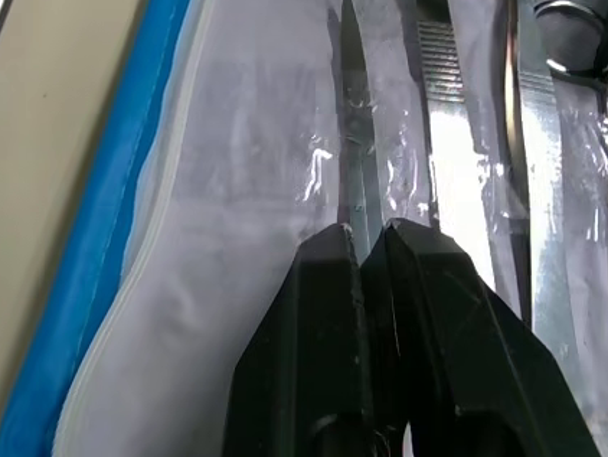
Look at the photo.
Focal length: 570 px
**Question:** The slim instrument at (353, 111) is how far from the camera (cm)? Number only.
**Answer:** 12.8

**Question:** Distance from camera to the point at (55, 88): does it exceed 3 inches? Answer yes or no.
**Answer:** yes

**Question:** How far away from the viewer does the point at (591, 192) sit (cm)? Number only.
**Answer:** 12.1

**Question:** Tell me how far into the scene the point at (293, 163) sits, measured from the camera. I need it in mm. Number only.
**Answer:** 123

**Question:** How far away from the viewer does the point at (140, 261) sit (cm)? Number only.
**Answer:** 11.1

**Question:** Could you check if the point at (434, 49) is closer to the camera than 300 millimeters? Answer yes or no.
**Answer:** yes

